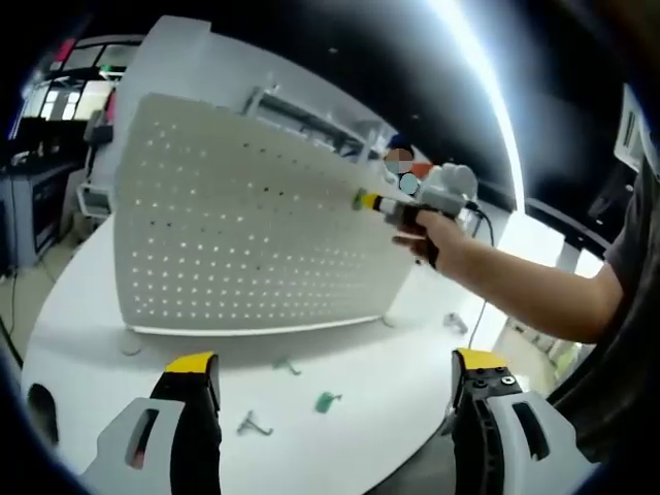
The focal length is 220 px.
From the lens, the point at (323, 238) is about four hundred three millimetres away.
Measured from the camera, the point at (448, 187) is two hundred sixty millimetres away.
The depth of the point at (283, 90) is two thousand one hundred ninety-one millimetres.
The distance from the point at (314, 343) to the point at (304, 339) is twenty-two millimetres.
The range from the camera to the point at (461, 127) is two thousand five hundred seventy-four millimetres.
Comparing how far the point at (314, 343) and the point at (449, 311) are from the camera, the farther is the point at (449, 311).
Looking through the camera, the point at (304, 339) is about four hundred fifty-five millimetres away.
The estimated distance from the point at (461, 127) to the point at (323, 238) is three thousand five hundred thirty millimetres.
